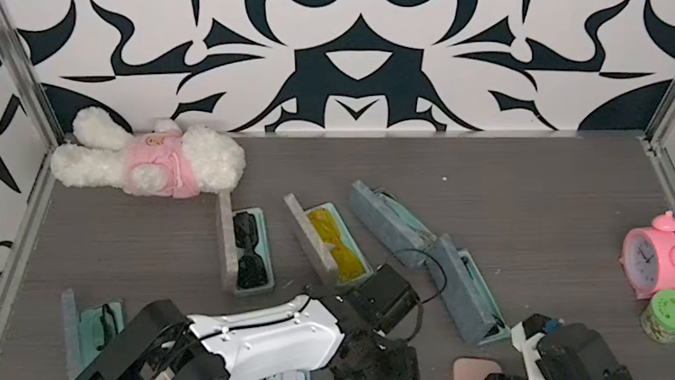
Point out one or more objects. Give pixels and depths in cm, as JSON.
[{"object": "grey case far open", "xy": [412, 241], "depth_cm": 98.1}, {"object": "grey case with black sunglasses", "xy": [255, 268], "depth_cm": 105.5}, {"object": "beige case with yellow glasses", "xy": [333, 249], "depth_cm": 104.7}, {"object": "green lidded jar", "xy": [671, 315], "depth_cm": 93.8}, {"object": "white plush toy pink outfit", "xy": [181, 163], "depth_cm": 106.9}, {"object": "pink alarm clock", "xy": [656, 258], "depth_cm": 94.5}]
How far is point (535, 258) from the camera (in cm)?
103.9
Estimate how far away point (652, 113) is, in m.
1.24
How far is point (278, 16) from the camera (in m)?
1.07
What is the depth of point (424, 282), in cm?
102.1
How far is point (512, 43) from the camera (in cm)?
112.2
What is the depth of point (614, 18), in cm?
108.1
